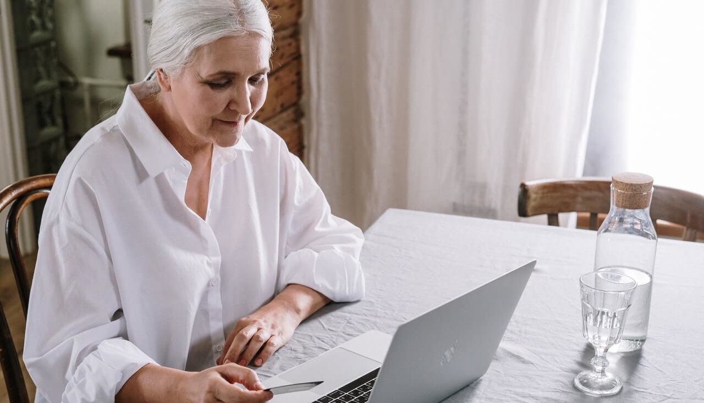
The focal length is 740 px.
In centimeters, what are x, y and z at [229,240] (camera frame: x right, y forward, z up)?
(-23, 137, -7)

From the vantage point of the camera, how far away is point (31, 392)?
2287mm

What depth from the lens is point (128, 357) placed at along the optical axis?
3.54 feet

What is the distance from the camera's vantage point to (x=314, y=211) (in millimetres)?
1538

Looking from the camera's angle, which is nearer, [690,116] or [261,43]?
[261,43]

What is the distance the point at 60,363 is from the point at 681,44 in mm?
2137

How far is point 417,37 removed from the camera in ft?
8.77

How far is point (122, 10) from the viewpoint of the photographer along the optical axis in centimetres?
333

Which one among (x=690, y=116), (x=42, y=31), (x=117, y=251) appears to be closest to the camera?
(x=117, y=251)

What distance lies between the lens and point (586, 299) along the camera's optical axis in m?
1.10

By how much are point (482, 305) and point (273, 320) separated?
16.0 inches

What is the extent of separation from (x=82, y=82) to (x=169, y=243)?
250 centimetres

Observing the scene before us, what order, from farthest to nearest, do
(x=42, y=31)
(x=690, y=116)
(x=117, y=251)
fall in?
(x=42, y=31), (x=690, y=116), (x=117, y=251)

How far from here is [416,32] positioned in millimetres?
2670

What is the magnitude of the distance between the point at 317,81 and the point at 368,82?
0.76 ft

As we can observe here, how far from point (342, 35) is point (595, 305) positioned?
1976 mm

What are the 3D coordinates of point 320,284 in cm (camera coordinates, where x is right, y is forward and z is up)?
(-6, 135, -15)

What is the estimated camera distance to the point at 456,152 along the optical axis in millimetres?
2756

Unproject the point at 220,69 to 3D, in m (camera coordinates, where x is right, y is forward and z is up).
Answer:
(-0.21, 1.18, 0.21)

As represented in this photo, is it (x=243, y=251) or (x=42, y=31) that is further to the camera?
(x=42, y=31)

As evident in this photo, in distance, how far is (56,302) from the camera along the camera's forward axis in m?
1.09

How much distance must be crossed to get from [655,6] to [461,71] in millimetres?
672

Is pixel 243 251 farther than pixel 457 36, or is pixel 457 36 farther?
pixel 457 36
